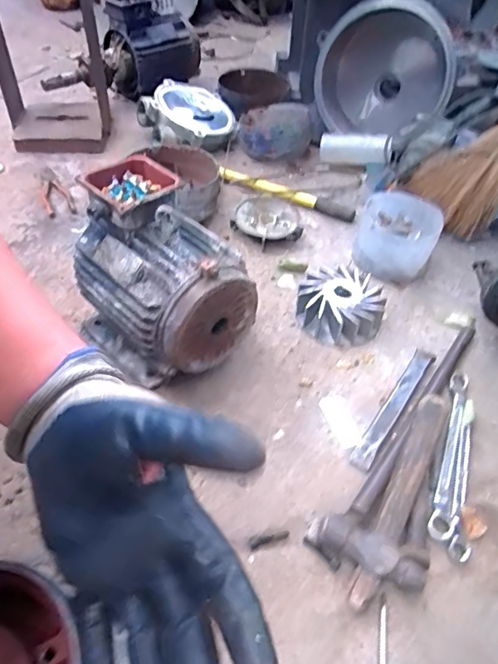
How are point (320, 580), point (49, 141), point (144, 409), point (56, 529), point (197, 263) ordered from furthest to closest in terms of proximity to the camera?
point (49, 141) > point (197, 263) > point (320, 580) > point (56, 529) > point (144, 409)

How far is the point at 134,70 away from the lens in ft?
4.46

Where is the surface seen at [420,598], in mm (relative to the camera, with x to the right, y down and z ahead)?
(187, 291, 534)

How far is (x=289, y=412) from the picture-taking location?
702 mm

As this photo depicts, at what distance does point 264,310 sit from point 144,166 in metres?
0.30

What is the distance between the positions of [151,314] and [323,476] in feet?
1.00

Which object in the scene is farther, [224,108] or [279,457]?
[224,108]

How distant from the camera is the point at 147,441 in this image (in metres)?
0.25

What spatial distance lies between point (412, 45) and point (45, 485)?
4.469 ft

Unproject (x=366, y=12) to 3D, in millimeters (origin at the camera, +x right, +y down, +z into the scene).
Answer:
(269, -730, 1119)

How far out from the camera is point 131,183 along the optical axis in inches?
26.45

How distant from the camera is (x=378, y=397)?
2.378ft

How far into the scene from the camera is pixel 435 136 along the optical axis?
1.09 meters

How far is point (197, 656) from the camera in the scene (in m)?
0.25

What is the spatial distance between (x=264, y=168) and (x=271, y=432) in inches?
29.92

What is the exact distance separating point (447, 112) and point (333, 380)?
31.54 inches

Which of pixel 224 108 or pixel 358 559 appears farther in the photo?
pixel 224 108

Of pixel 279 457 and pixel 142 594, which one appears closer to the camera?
pixel 142 594

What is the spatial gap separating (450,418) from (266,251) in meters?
0.47

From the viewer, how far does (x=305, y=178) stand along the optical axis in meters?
1.19

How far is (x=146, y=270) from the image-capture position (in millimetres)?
628

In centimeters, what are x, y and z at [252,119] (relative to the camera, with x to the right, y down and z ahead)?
(1.0, -54.7, 126.2)

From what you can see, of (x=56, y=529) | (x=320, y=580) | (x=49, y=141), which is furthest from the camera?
(x=49, y=141)
